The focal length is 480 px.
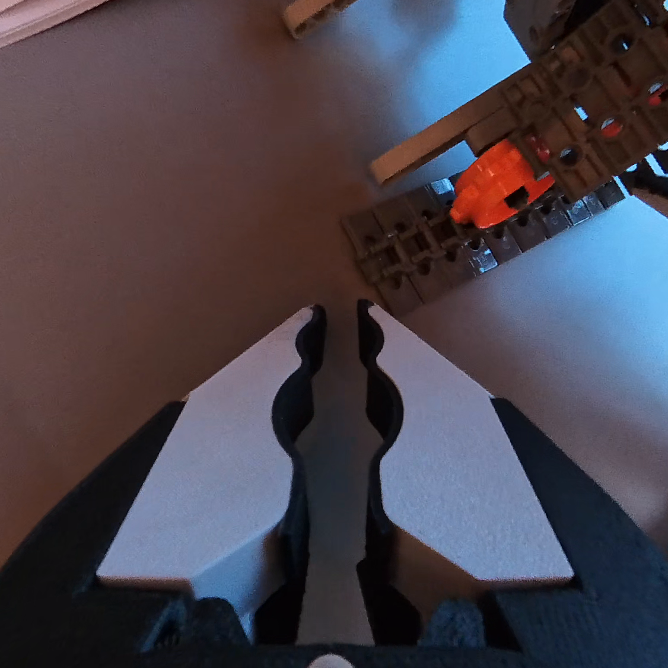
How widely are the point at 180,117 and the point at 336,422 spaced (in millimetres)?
112

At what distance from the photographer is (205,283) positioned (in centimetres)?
15.0

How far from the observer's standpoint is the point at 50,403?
13.1 centimetres

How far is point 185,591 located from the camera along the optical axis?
62 mm

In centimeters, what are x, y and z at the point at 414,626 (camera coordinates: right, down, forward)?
(2.4, 8.8, 13.9)

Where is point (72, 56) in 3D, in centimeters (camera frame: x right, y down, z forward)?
(-8.3, -8.7, 15.7)

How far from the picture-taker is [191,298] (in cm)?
14.8

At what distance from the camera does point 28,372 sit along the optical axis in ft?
0.430

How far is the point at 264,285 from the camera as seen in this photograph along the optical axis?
15.4 centimetres

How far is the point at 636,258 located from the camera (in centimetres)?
19.8

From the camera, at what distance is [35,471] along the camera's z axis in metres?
0.126

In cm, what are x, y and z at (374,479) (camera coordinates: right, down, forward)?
(0.7, 2.4, 7.8)

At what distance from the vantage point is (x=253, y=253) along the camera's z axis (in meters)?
0.156
